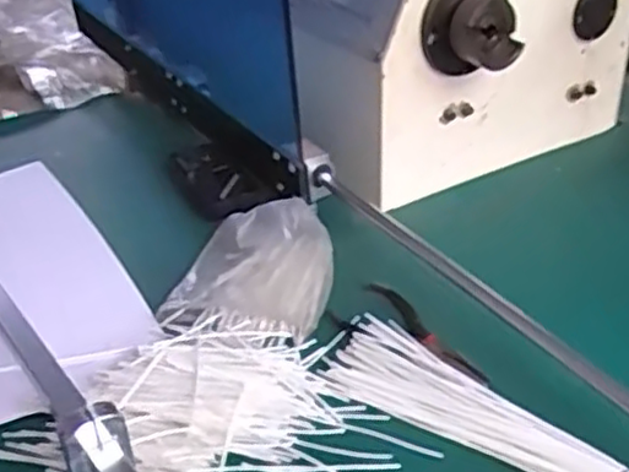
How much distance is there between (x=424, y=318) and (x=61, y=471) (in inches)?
10.44

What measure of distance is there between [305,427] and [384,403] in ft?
0.173

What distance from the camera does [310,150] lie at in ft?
2.308

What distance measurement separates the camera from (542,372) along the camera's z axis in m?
0.531

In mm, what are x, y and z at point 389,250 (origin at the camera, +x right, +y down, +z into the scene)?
(61, 12, 661)

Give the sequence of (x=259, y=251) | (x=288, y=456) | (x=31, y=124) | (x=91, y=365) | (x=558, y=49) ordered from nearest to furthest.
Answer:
(x=288, y=456), (x=91, y=365), (x=259, y=251), (x=558, y=49), (x=31, y=124)

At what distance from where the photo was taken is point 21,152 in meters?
0.882

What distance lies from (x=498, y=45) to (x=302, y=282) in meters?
0.259

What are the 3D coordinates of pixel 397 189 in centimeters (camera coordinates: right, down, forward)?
(7.6, -4.3, 74.1)

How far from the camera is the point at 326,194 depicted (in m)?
0.725

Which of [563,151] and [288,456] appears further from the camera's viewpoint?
[563,151]

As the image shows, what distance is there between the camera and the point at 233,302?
0.615m

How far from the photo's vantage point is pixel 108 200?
2.829ft

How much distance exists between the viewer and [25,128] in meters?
0.924

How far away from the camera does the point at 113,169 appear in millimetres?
861

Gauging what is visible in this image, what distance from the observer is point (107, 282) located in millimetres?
838

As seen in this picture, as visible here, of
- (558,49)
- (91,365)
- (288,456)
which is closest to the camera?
(288,456)

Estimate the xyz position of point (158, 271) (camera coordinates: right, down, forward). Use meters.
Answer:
(-0.157, 0.036, 0.827)

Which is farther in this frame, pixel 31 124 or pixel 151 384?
pixel 31 124

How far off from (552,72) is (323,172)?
0.254 metres

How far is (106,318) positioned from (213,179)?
0.673ft

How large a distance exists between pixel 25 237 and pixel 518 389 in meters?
0.529
